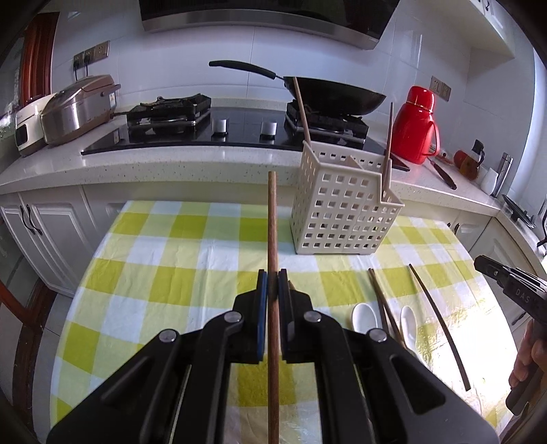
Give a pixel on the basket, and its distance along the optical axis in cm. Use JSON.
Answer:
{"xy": [342, 211], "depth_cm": 26.2}

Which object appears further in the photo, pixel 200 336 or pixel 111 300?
pixel 111 300

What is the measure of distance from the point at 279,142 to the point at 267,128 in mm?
39

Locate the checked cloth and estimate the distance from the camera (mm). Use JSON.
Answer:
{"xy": [171, 273], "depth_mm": 255}

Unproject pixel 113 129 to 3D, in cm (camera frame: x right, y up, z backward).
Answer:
(-49.2, 29.6, -46.6)

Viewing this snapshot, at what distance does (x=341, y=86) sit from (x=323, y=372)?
516 mm

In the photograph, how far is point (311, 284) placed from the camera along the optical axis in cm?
27.3

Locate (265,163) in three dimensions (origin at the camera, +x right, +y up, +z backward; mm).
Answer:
(-11, 97, -326)

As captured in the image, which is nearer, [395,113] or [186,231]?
[186,231]

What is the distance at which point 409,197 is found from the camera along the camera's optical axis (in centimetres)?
38.5

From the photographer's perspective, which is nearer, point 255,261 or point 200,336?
point 200,336

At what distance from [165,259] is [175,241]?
0.120 ft

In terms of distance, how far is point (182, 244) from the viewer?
0.980 ft

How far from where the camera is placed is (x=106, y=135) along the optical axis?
0.41 metres

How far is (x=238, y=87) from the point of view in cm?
72.2

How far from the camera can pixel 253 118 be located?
0.56 m

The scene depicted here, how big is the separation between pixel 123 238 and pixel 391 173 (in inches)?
20.59

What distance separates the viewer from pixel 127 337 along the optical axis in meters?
0.17

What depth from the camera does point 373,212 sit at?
26.5 centimetres
